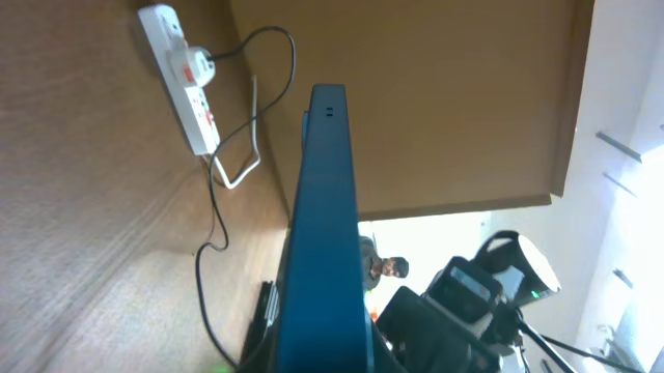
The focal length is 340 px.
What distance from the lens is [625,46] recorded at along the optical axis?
2.122m

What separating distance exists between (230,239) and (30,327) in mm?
356

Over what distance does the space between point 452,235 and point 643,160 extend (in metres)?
1.434

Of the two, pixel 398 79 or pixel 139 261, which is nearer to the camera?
pixel 139 261

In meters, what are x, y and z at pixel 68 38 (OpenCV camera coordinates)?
(-0.249, -0.140, 0.315)

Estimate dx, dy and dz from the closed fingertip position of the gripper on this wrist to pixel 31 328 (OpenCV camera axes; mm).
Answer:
(-219, 70, 149)

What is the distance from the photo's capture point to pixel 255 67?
2.764 feet

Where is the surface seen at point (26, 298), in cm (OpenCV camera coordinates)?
(-22.3, 8.2, 24.4)

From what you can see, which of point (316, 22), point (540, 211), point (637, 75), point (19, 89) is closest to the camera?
point (19, 89)

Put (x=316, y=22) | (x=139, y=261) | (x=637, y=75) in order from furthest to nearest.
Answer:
1. (x=637, y=75)
2. (x=316, y=22)
3. (x=139, y=261)

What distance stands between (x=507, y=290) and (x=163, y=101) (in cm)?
45.5

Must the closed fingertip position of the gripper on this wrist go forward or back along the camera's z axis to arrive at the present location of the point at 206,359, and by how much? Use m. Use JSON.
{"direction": "back", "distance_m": 0.039}

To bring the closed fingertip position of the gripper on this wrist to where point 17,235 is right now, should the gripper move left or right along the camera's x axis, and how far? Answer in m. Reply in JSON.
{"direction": "left", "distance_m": 0.230}

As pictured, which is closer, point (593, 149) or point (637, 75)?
point (637, 75)

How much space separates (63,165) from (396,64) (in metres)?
0.700

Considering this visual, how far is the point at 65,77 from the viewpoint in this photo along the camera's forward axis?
305 millimetres

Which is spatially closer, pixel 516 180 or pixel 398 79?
pixel 398 79

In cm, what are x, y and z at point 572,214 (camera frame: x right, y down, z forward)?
(197.2, 22.9, 274.5)

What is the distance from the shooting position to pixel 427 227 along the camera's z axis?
2948 millimetres

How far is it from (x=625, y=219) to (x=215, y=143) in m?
3.272

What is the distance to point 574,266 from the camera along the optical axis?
117.45 inches

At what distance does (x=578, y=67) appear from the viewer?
758 mm

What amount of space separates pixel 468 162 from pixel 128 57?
2.646 ft

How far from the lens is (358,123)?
0.885m

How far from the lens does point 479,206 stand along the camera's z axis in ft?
3.196

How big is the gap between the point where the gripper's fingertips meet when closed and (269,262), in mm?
713

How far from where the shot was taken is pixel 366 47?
793 millimetres
